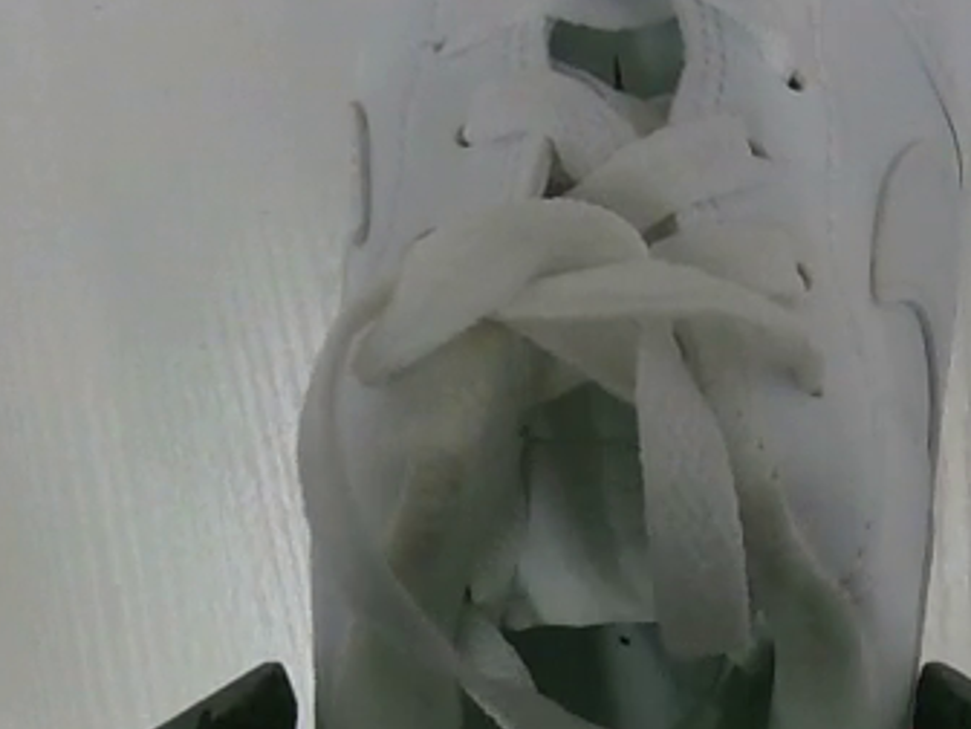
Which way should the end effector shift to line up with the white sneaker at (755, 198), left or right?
Right

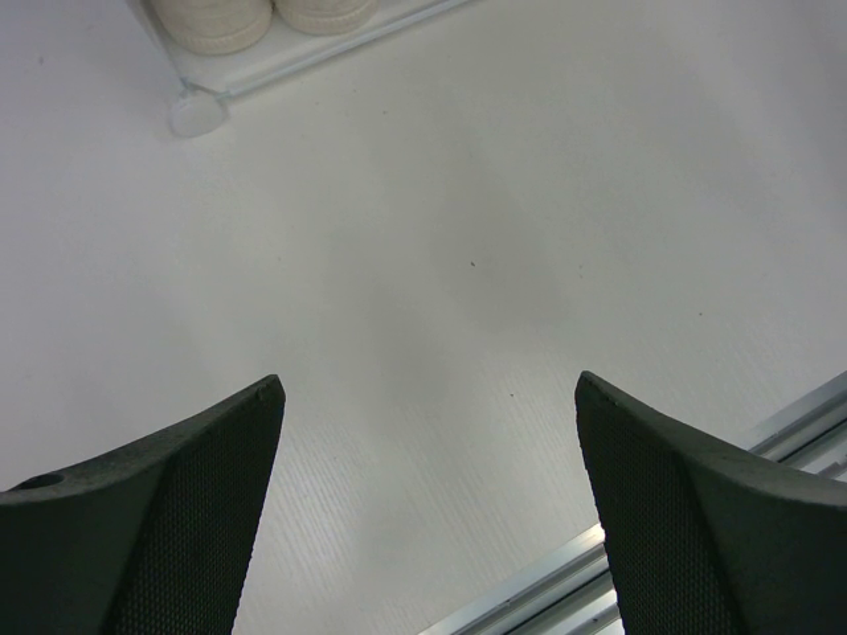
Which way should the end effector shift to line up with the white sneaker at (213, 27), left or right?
Left

